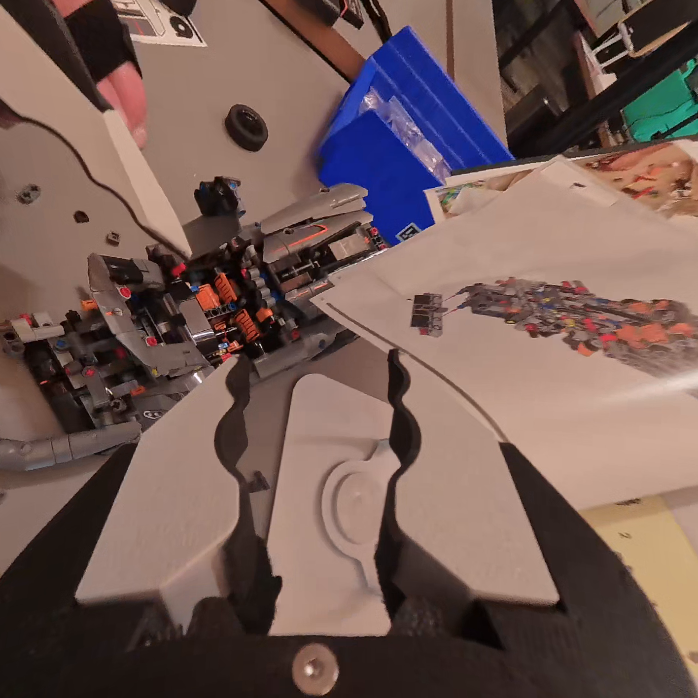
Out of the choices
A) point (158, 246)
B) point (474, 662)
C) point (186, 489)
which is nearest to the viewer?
point (474, 662)

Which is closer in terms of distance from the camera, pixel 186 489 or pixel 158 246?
pixel 186 489

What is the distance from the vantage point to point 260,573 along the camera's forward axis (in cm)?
26.9

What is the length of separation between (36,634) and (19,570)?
0.043 ft

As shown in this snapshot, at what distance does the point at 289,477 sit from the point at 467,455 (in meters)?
0.254

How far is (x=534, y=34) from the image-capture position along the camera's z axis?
3.284 meters

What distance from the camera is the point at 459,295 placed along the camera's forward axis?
0.768 ft

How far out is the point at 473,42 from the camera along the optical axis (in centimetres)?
95.5

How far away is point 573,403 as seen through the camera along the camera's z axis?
16.5 cm

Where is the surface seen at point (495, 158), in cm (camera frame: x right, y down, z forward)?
(20.4, -26.4, 62.4)

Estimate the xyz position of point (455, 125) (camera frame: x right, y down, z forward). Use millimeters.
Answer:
(141, -298, 600)

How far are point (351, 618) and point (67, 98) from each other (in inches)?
14.37

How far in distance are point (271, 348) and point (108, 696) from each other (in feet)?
0.907

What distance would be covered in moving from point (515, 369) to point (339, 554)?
22.9cm

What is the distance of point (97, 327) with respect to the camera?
24.8 centimetres

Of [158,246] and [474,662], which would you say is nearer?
[474,662]

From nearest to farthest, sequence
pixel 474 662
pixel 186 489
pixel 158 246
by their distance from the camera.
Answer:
pixel 474 662 → pixel 186 489 → pixel 158 246

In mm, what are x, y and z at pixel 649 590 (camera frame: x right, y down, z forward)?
(123, 101, 162)

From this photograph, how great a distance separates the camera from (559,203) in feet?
0.959

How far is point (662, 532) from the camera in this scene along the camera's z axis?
174 mm

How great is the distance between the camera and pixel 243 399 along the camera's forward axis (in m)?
0.119

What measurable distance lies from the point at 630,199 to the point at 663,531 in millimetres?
212
